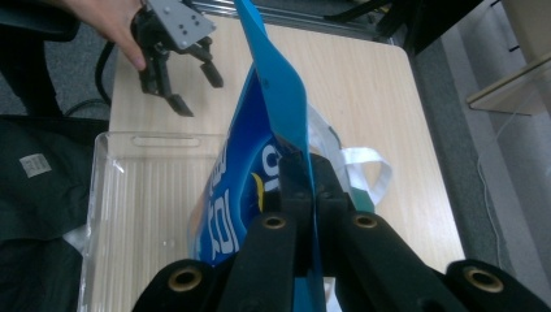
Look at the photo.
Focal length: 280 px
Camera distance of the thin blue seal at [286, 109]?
Estimated at 9.5 centimetres.
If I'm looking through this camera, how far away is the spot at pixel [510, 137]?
It's roughly 145.5 centimetres from the lens.
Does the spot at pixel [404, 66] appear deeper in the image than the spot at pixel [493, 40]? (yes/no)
No.
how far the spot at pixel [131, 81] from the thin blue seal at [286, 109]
Roughly 42.6 centimetres in a straight line.
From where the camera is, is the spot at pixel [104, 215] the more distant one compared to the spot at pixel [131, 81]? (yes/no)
No.
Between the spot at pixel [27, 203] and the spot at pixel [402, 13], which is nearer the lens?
The spot at pixel [27, 203] is closer to the camera.
